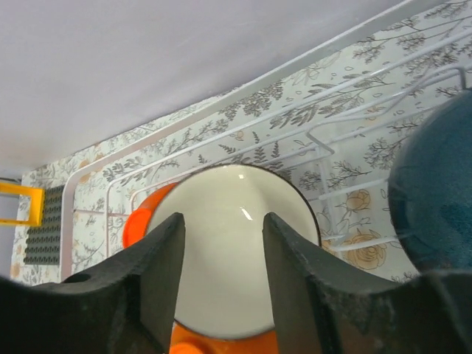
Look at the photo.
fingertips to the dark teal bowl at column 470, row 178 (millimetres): 99
